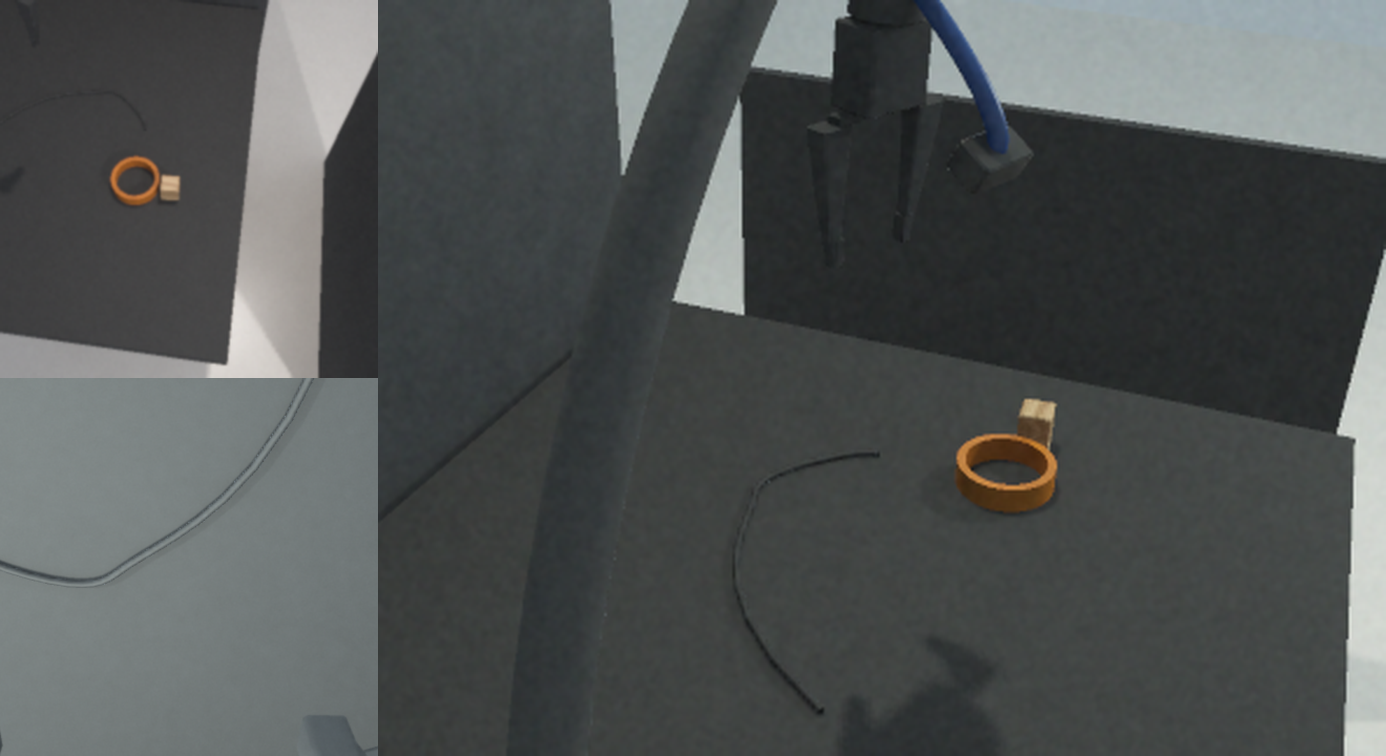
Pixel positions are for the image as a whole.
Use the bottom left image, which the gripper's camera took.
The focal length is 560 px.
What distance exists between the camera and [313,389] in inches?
14.97

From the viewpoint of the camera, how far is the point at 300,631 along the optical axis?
19.04 inches

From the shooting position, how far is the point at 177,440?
38.8cm

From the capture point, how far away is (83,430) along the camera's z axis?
1.238ft

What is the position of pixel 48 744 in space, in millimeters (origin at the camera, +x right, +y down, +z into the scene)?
(-133, 168, 527)

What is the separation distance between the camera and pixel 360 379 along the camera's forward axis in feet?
1.247

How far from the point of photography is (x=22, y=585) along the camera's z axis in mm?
435

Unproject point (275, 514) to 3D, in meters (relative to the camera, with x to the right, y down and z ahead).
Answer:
(0.063, -0.038, 0.425)

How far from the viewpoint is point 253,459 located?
15.78 inches

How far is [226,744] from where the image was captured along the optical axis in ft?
1.795

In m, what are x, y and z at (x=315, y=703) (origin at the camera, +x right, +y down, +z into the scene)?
(0.114, 0.124, 0.528)

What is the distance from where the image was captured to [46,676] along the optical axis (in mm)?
484
